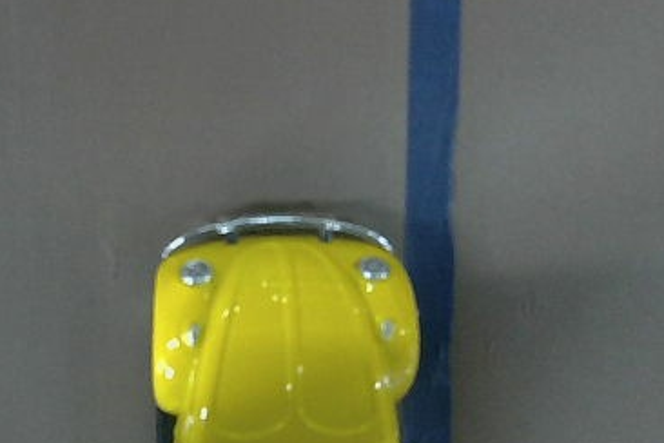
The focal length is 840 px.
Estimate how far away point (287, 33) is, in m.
0.16
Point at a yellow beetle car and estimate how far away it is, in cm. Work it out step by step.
Pixel: (285, 315)
Edges: (173, 428), (398, 428)
Span in the image = 398 - 173 = 225 px
Actual span ≈ 3.7 cm
Depth = focal length · actual span / span in the image = 840 · 3.7 / 225 = 13.8 cm
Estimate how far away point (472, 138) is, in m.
0.17
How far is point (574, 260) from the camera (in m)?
0.17
